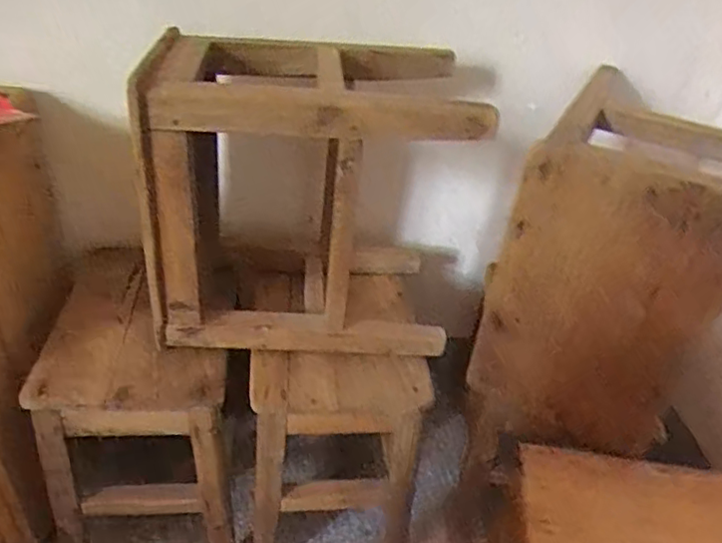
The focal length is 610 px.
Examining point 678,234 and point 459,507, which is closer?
point 678,234

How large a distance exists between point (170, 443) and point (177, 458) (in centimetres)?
2.8

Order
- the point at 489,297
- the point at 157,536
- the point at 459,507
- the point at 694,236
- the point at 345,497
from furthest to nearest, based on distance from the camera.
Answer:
the point at 459,507 > the point at 157,536 > the point at 345,497 > the point at 489,297 > the point at 694,236

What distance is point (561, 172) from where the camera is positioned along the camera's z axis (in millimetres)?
579

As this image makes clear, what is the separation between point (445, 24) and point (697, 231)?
0.444 m

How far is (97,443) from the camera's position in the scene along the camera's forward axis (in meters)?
0.697

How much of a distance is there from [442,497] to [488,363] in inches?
14.22

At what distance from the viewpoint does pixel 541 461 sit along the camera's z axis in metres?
0.671

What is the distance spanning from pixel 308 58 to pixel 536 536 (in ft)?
1.939

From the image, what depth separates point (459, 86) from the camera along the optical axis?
848 millimetres

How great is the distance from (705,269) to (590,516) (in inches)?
10.66

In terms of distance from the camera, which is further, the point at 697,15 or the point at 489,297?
the point at 697,15

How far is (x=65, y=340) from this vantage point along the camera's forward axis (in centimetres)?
72.8

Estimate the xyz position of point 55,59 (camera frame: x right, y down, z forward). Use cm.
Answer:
(-33.5, -23.3, 67.2)

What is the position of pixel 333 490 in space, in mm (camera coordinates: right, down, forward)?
(-36, 285, 796)

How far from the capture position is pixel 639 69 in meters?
0.899

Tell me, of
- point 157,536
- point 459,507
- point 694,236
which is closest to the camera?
point 694,236

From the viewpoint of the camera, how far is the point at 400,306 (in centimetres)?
90.5

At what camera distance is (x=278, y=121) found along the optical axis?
618 millimetres

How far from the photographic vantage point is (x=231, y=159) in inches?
31.02

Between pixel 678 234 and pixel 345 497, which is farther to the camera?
pixel 345 497

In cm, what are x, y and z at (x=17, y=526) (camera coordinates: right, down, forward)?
(-43.6, 32.3, 77.6)

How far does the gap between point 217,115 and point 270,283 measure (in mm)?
395
